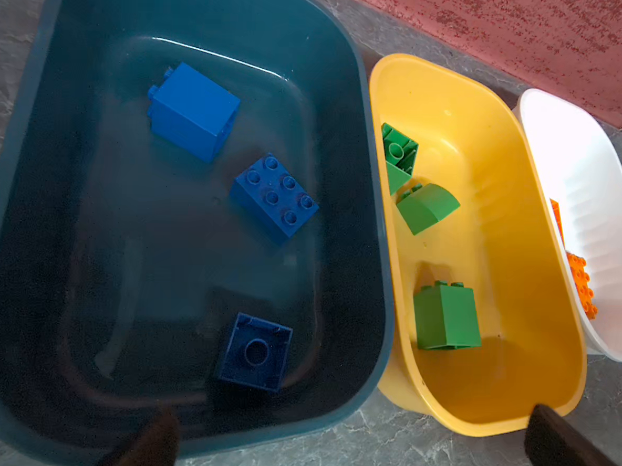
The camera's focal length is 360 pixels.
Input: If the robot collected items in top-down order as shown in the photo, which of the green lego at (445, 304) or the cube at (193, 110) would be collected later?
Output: the green lego
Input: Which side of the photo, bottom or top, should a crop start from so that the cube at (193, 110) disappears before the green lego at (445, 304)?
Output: top
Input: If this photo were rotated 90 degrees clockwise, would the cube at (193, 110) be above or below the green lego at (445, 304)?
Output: above
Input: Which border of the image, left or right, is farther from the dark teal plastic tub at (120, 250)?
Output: right
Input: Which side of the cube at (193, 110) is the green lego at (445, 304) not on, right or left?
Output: left
